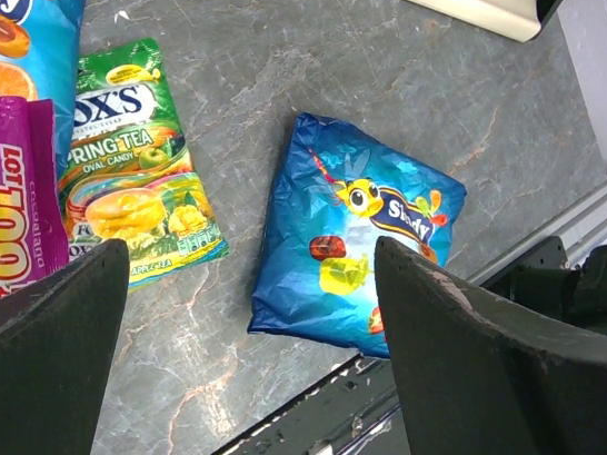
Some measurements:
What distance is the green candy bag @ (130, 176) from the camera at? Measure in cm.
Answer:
32.2 centimeters.
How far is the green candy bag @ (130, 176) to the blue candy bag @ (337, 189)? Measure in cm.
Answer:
16.7 centimeters.
